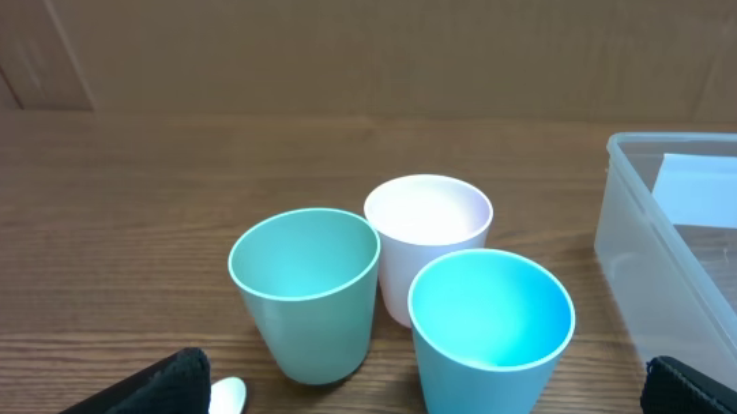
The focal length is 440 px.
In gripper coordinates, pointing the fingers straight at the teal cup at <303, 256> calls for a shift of 8 cm left and 7 cm down.
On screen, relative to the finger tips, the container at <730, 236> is higher.
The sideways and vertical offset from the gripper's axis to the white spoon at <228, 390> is 11 cm left and 13 cm down.
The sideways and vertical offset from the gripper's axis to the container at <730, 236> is 25 cm right and 10 cm down.
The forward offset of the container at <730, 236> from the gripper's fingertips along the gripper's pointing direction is 25 cm.
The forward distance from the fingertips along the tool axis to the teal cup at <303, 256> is 17 cm.
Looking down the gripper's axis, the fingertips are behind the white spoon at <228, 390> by 11 cm.
